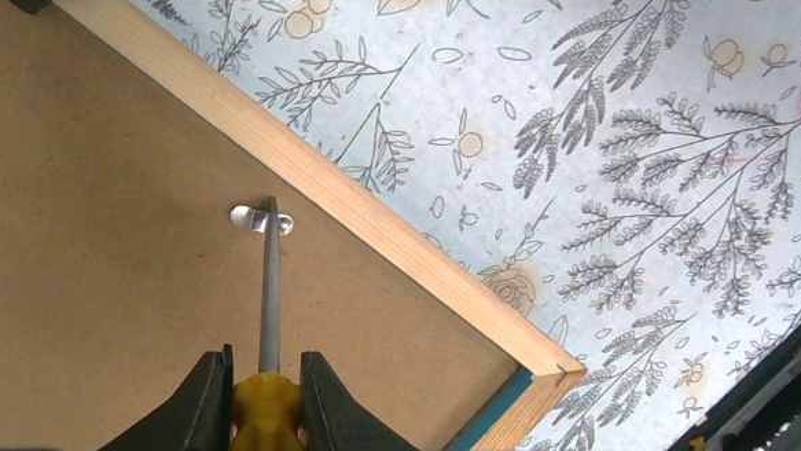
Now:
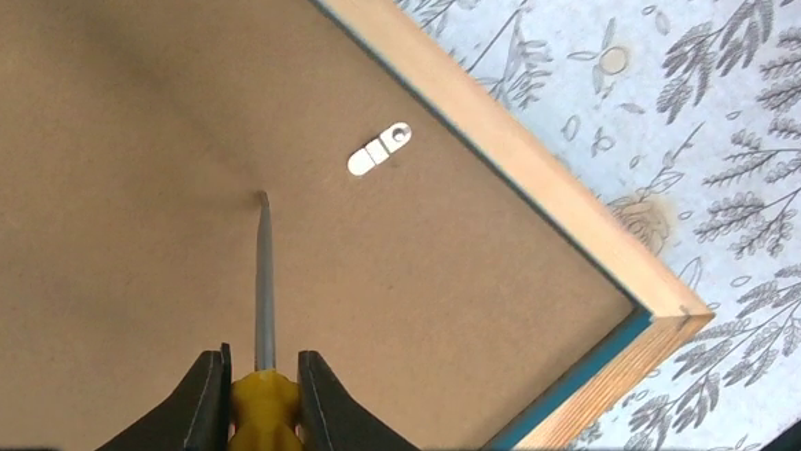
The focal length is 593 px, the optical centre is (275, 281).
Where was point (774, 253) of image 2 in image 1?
[629, 307]
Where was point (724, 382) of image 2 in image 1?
[598, 424]
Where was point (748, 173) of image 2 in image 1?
[599, 238]
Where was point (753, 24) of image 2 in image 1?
[589, 108]
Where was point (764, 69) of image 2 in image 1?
[603, 146]
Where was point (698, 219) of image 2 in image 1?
[560, 281]
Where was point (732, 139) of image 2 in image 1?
[583, 209]
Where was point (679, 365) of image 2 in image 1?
[557, 411]
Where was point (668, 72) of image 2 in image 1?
[520, 152]
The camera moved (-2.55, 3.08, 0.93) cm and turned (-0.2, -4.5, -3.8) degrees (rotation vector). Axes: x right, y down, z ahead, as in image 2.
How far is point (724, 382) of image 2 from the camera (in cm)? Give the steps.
Same point in image 1: (598, 424)
Lens distortion: small
Without the rotation = (598, 424) rotated by (0.2, 4.5, 3.8) degrees = (650, 452)
Parallax in x = 650 - 724 = -74 px
Pixels from centre = 650 - 275 = 375 px
Depth = (focal length × move right - pixels from centre × move ahead) / parallax = (593 × (-2.55) - 375 × 0.93) / (-74) = (-1512.15 - 348.75) / (-74) = -1860.9 / (-74) = 25.1 cm
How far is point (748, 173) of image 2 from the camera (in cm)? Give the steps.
Same point in image 1: (599, 238)
Lens distortion: small
Without the rotation = (599, 238) rotated by (0.2, 4.5, 3.8) degrees = (665, 258)
Parallax in y = 258 - 173 = 85 px
Pixels from centre = 258 - 281 = -23 px
Depth = (focal length × move down - pixels from centre × move ahead) / parallax = (593 × 3.08 - (-23) × 0.93) / 85 = (1826.44 - (-21.39)) / 85 = 1847.83 / 85 = 21.7 cm
